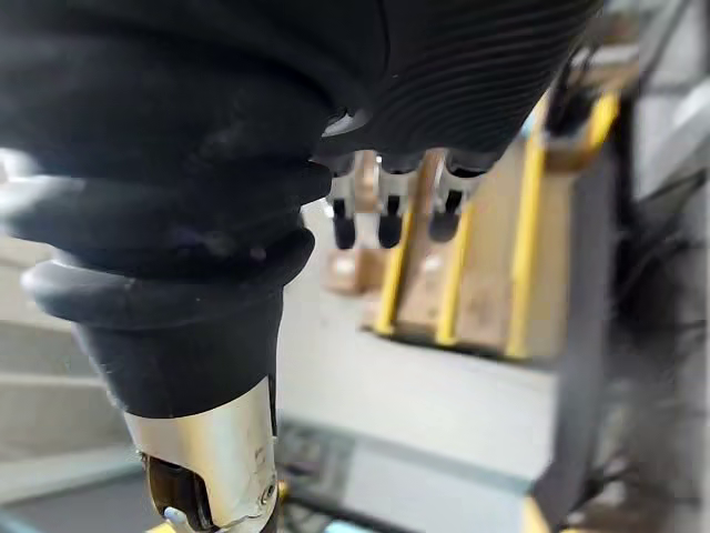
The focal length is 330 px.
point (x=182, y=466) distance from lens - 73 mm
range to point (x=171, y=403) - 66 mm
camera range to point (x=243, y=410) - 75 mm
